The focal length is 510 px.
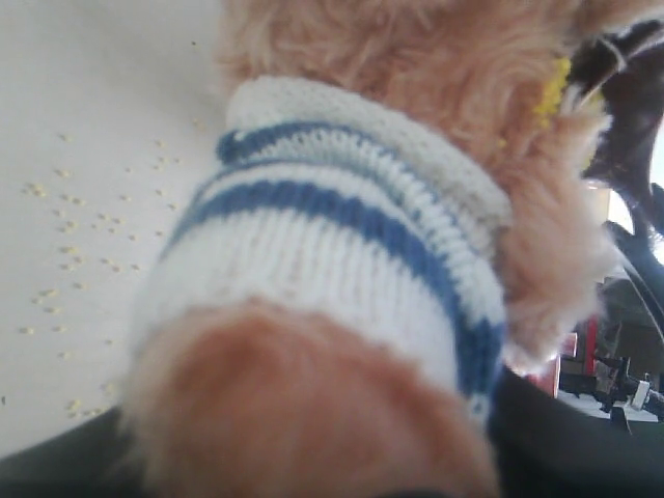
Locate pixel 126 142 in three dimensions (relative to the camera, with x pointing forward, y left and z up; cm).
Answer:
(18.2, 7.2, 2.9)

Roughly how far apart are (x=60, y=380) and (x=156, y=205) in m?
0.067

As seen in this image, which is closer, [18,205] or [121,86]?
[18,205]

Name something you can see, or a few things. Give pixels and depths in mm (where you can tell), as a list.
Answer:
- teddy bear (342, 260)
- table (61, 123): 161 mm

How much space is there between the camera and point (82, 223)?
0.169 meters

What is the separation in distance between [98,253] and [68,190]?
2.4 cm

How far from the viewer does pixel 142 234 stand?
7.49 inches

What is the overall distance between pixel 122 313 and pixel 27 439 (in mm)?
47

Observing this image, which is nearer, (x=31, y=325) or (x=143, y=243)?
(x=31, y=325)

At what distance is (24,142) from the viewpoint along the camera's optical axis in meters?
0.152

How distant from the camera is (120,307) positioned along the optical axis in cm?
18.4

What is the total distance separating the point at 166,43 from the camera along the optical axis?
0.195 metres

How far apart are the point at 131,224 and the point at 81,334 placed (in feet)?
0.134

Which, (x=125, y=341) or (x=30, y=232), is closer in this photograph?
(x=30, y=232)

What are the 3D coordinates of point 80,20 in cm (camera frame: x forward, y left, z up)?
(16.5, 8.0, 6.6)

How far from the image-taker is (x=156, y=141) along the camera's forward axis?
0.193 m

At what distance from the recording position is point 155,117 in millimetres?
192

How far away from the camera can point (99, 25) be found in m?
0.170
